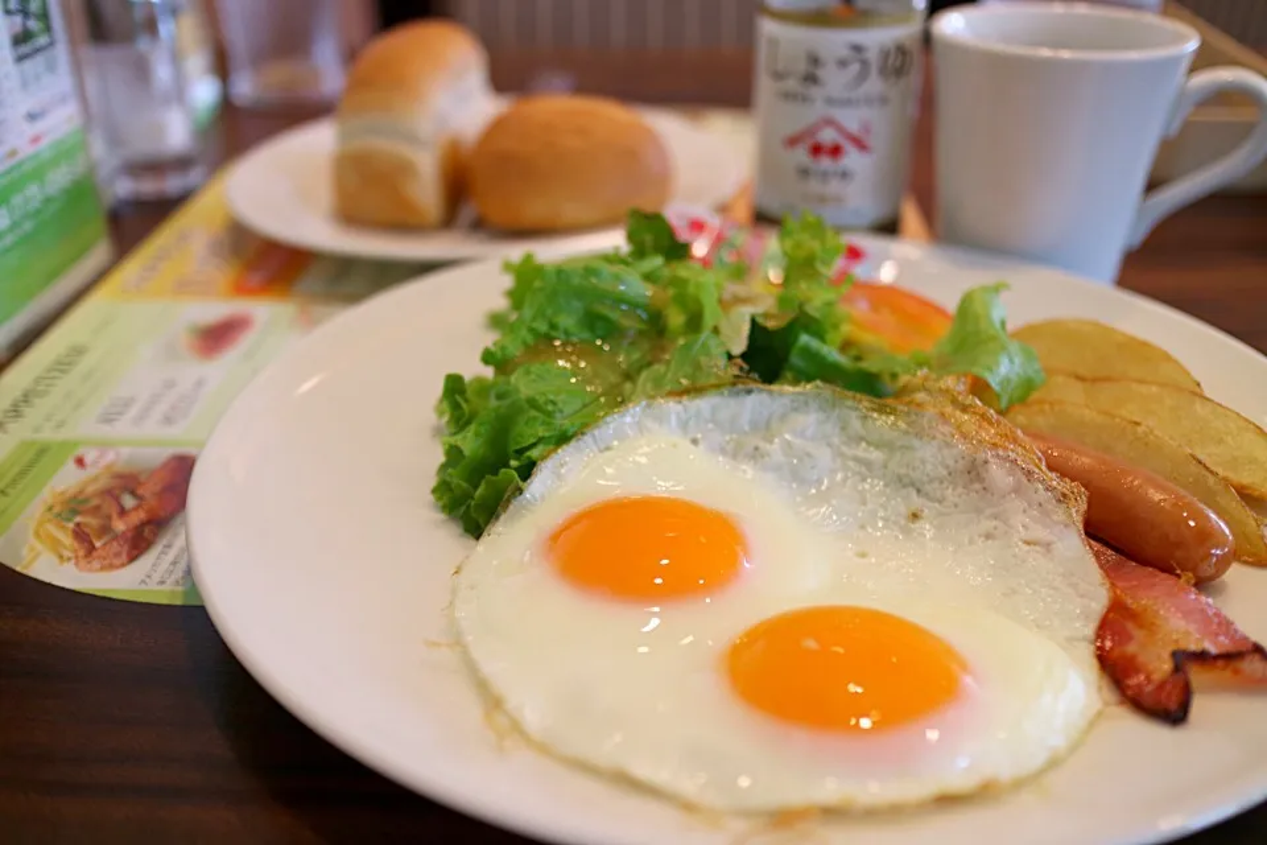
the bread roll located at (411, 126) / the white dinner plate located at (309, 218) distance (metres):
0.043
max dimension of the white dinner plate located at (309, 218) (metres):
0.168
the salad greens estimated length (metres):
0.136
